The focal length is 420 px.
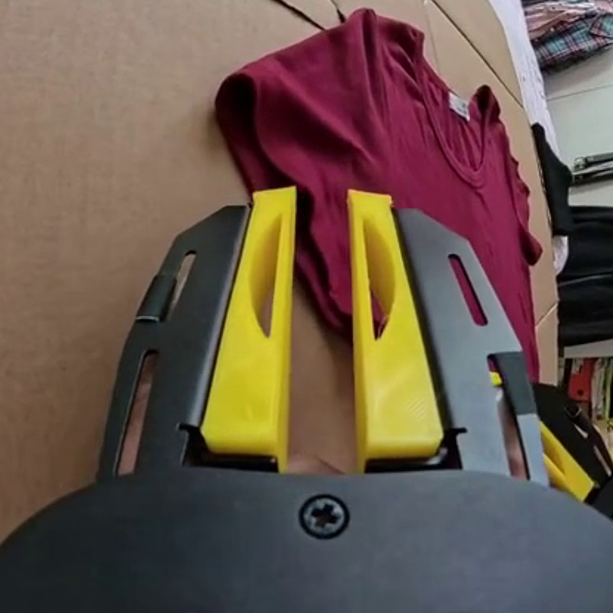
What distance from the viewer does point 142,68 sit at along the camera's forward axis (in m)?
0.176

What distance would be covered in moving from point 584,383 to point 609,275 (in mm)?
895

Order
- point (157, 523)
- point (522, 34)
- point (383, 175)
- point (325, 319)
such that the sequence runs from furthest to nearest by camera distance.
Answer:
point (522, 34)
point (383, 175)
point (325, 319)
point (157, 523)

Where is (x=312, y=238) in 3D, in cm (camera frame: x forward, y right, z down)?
(26.3, 0.4, -4.3)

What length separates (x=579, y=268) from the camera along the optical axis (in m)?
2.227

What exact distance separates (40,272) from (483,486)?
0.163m

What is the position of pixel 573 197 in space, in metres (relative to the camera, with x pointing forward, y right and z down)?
(2.343, 1.772, -0.627)

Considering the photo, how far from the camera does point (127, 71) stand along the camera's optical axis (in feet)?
0.559

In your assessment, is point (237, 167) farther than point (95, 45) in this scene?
Yes

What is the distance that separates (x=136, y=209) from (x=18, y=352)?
3.25 inches

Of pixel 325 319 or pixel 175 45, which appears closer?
pixel 175 45

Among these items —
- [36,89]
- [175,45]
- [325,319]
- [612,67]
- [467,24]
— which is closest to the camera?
[36,89]

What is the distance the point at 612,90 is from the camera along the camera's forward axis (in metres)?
2.035

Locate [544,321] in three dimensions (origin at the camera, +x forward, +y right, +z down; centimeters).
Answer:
(92.9, 57.4, 6.1)

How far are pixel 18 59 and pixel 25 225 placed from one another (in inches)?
2.83

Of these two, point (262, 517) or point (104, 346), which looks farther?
point (104, 346)

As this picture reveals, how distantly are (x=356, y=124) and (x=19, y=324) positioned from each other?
28.0cm

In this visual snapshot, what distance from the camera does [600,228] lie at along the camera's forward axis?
215.0cm

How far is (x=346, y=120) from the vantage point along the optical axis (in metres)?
0.304

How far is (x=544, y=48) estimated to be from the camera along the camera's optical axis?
2.088m

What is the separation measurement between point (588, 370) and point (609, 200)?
119.0cm

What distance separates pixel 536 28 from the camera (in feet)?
6.647

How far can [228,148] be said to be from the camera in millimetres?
222
